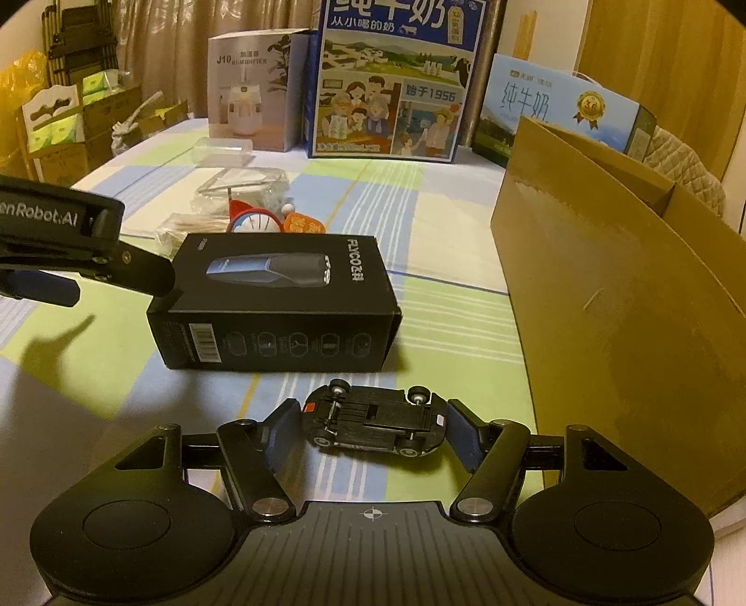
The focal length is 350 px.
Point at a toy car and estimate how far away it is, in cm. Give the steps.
Pixel: (343, 415)
Endpoints: (371, 450), (377, 387)
Size in the image = √((377 − 371)² + (450 − 387)²) = 63 px
Actual size ≈ 2.6 cm
Distance from the camera = focal length × actual size ÷ size in the image = 350 × 2.6 ÷ 63 = 14.4 cm
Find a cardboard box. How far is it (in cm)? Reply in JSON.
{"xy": [625, 278], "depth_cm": 11.1}
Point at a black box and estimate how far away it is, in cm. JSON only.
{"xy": [252, 301], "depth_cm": 15.9}
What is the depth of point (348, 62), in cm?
34.4
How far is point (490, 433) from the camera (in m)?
0.099
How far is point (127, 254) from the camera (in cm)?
10.3
